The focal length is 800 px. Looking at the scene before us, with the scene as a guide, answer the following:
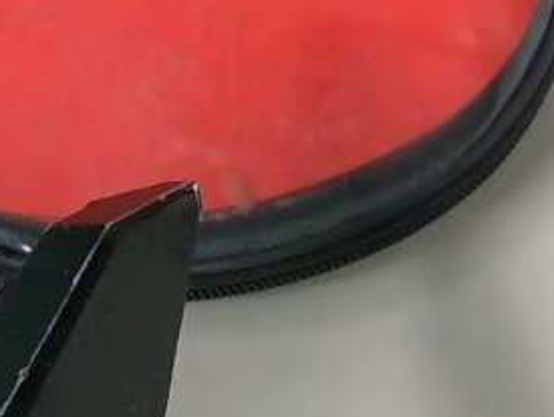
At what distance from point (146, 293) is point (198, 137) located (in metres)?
0.071

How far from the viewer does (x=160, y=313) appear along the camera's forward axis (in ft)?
0.297

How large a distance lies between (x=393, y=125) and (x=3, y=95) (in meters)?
0.076

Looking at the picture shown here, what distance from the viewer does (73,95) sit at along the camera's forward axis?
0.158 m

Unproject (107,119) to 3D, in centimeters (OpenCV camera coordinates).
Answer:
(-3.2, -1.7, 15.5)

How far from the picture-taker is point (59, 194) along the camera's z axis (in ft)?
0.499

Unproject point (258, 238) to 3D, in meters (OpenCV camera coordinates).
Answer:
(-0.003, 0.005, 0.147)

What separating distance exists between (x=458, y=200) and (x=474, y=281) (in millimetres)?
16

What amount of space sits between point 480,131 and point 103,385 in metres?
0.098

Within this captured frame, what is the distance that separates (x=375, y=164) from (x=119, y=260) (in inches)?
3.18

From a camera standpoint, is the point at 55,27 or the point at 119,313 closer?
the point at 119,313

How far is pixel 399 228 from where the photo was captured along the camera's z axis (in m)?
0.150

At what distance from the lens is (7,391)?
64 millimetres

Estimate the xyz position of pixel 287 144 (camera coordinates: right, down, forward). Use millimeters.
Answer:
(2, -12, 152)

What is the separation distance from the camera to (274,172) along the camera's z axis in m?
0.151

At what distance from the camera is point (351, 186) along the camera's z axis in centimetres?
14.9

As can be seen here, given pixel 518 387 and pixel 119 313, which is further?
pixel 518 387

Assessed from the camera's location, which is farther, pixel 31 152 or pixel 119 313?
pixel 31 152

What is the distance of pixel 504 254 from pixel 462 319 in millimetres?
15

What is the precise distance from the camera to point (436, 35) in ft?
0.512

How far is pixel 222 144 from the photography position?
0.501 ft
